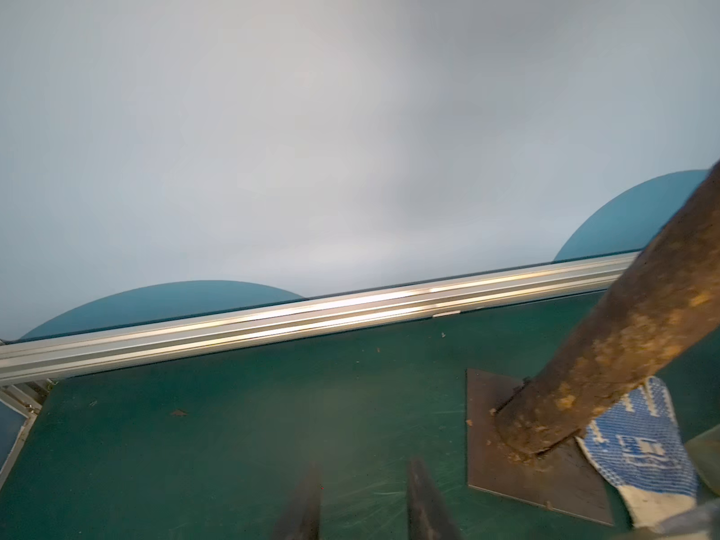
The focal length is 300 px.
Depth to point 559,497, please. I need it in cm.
30 cm from the camera.
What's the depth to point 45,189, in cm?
28 cm, roughly.
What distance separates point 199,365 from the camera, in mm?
Maybe 403 mm.
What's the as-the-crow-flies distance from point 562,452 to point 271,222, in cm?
The distance is about 41 cm.
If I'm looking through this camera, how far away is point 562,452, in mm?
I'd estimate 326 mm.
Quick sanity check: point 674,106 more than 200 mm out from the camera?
yes
